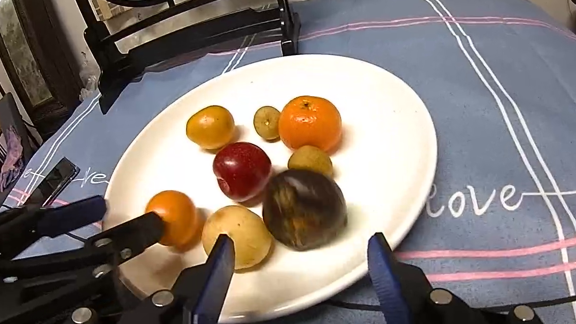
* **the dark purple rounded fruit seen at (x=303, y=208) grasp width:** 4.7 centimetres
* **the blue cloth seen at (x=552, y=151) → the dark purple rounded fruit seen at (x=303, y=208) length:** 18.6 centimetres
